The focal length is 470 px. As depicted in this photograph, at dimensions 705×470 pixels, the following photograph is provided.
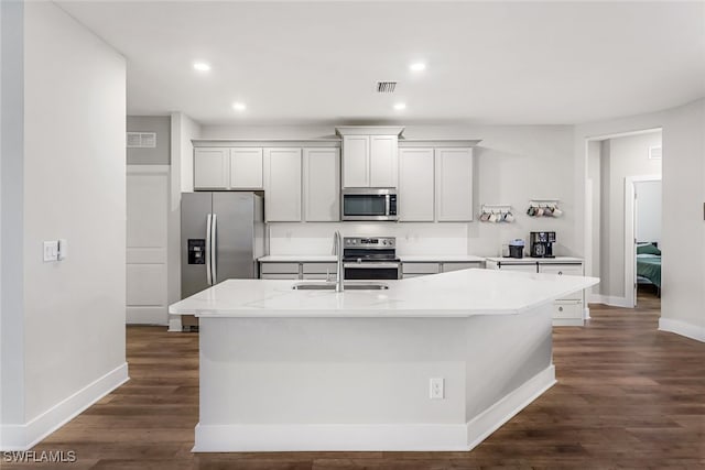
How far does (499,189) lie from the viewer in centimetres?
632

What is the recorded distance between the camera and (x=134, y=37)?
11.1 ft

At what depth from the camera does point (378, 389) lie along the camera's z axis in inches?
102

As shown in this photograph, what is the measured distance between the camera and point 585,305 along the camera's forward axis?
5949 mm

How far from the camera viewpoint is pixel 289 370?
8.52ft

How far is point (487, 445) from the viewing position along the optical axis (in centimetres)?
264

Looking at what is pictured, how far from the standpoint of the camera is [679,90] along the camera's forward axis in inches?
185

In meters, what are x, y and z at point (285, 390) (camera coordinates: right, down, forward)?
(-0.37, 0.87, 2.59)

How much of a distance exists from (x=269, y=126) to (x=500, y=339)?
4354mm

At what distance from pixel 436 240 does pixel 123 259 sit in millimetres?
3929

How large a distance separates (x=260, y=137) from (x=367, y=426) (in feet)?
14.7

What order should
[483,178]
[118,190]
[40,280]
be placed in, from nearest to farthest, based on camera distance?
[40,280]
[118,190]
[483,178]

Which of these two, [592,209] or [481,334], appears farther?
[592,209]

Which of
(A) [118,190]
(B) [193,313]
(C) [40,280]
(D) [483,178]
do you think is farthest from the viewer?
(D) [483,178]

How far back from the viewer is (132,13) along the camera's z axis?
3.00 metres

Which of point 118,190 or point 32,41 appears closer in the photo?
point 32,41

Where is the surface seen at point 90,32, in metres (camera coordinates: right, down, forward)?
(-1.84, -1.42, 3.27)

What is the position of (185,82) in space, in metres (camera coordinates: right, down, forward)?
(-1.57, -1.44, 4.37)

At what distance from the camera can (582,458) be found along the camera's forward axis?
249 centimetres

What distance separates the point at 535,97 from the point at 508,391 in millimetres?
3221

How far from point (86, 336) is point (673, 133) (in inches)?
246

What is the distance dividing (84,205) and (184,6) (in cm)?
149
